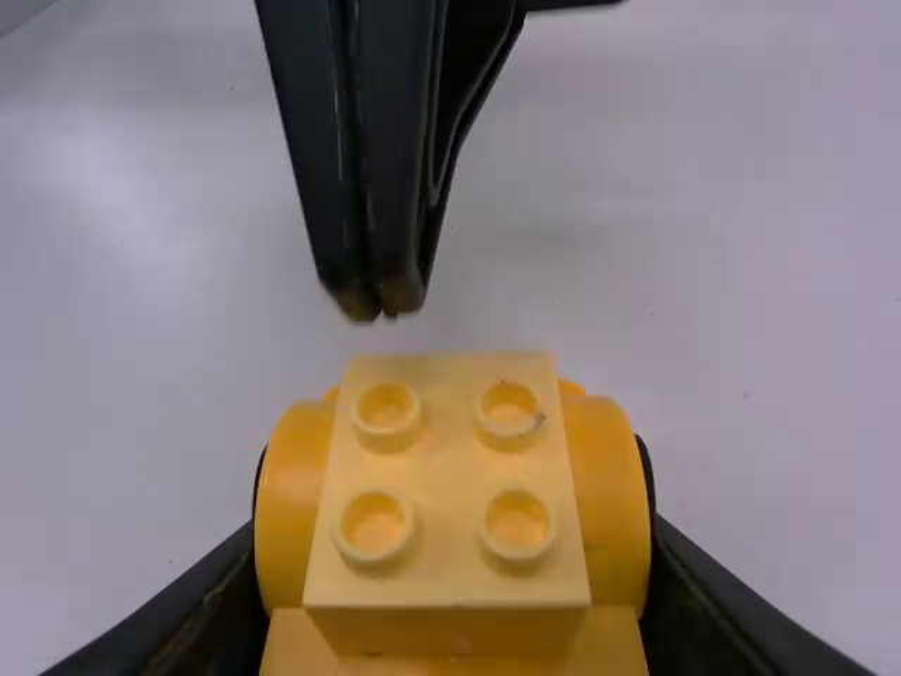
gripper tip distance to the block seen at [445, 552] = 3 centimeters
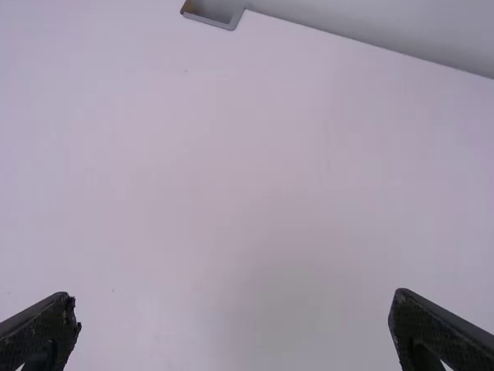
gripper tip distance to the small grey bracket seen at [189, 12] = 35 centimeters
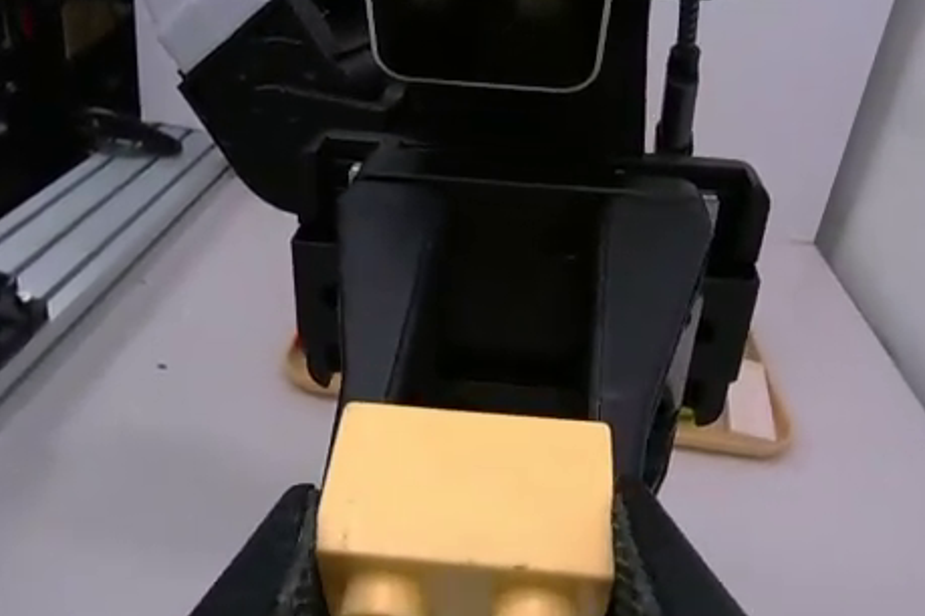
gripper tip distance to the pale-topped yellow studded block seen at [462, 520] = 1 centimeter
